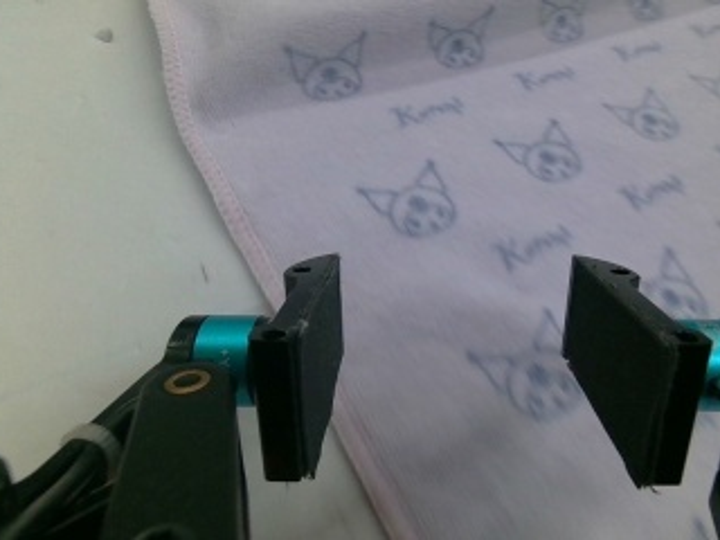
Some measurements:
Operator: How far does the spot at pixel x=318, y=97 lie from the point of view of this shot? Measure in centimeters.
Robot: It's roughly 16.9 centimeters from the lens.
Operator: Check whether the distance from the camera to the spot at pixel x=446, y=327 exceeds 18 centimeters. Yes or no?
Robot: No.
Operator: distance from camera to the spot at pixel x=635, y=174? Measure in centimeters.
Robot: Estimated at 16.8 centimeters.
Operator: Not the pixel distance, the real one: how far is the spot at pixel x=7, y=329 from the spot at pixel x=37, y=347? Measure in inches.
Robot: Looks like 0.3 inches.
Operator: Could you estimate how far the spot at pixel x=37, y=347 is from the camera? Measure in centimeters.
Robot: 12.1 centimeters or so.
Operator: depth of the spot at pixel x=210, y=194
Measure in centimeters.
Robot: Its depth is about 14.6 centimeters.
